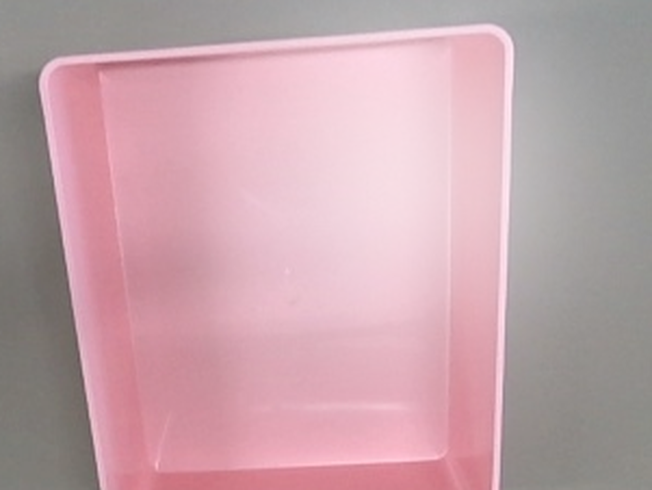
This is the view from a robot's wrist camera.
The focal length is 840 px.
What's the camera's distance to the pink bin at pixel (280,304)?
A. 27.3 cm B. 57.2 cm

B

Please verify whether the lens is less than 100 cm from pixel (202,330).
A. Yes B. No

A

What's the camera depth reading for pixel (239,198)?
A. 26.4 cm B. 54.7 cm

B

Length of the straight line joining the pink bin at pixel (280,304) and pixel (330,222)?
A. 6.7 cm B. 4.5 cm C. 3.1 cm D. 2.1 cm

A

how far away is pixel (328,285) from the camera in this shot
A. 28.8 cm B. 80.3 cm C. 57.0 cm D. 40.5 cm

C

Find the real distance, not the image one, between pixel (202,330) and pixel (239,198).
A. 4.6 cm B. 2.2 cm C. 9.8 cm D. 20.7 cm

C

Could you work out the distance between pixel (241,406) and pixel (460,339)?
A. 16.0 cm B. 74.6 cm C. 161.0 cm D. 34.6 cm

A

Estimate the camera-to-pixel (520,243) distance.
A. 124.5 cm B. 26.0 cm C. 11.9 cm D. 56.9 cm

D

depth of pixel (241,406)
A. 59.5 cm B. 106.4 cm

A

